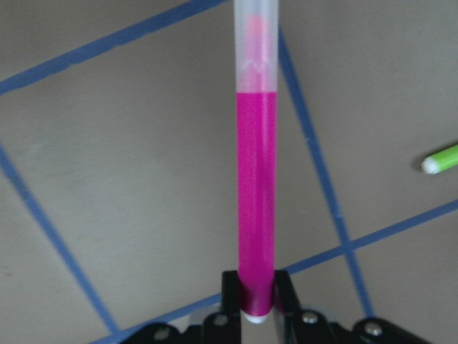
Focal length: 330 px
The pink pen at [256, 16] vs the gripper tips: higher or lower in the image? Higher
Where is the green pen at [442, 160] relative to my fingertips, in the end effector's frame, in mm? Right 169 mm, up 53 mm, forward 131 mm
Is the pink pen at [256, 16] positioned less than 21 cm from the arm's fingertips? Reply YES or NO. YES
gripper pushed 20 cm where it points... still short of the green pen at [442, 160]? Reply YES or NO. NO
